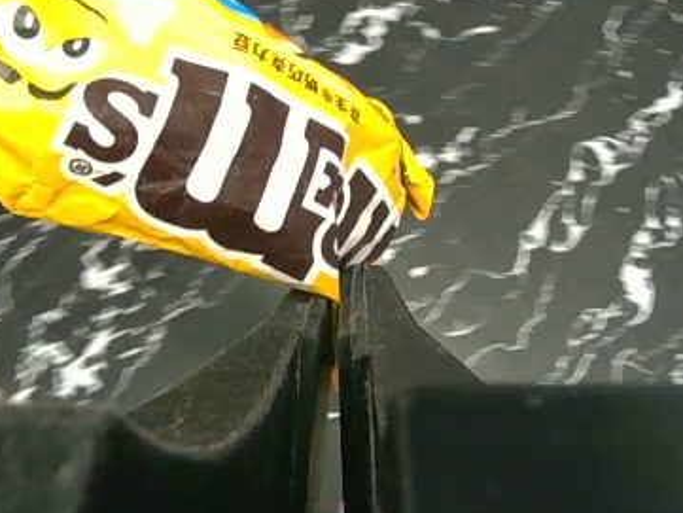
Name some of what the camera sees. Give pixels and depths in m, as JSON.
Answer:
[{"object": "yellow packet", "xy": [97, 112], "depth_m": 0.098}]

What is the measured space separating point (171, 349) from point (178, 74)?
0.321 metres

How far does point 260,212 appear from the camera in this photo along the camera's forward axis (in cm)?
11.1

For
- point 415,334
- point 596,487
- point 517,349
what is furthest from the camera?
point 517,349

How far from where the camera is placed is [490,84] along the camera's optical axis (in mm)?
435

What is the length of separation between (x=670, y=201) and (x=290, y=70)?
360 millimetres

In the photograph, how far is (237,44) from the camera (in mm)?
110

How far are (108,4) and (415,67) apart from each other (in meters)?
0.355

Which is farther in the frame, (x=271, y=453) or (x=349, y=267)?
(x=349, y=267)

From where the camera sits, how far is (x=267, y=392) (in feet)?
0.273

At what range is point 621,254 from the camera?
0.411m

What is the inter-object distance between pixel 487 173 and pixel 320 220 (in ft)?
1.052

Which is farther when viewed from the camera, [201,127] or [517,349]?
[517,349]

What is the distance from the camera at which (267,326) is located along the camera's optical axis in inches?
4.20

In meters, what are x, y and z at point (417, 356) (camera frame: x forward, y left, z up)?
(0.095, -0.010, -0.013)

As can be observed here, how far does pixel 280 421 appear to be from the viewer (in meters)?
0.082

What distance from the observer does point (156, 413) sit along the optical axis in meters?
0.077

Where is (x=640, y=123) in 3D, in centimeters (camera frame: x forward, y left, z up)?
(42.7, -17.7, 7.8)
